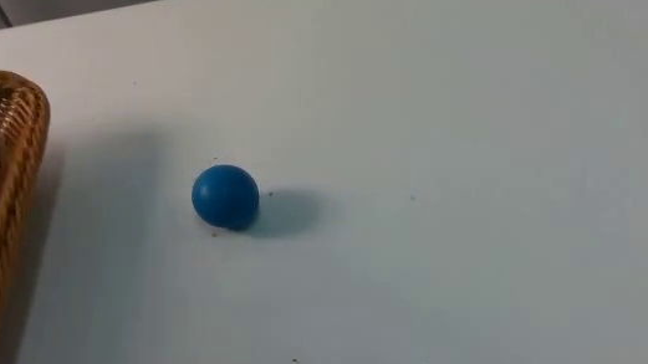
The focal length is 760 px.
Query: Any idea how wide the ball is? Answer in a sentence.
Result: I'd say 43 millimetres.
Query: Where along the depth axis is the ball, counting from the camera? Tell me briefly.
Result: Approximately 480 millimetres.
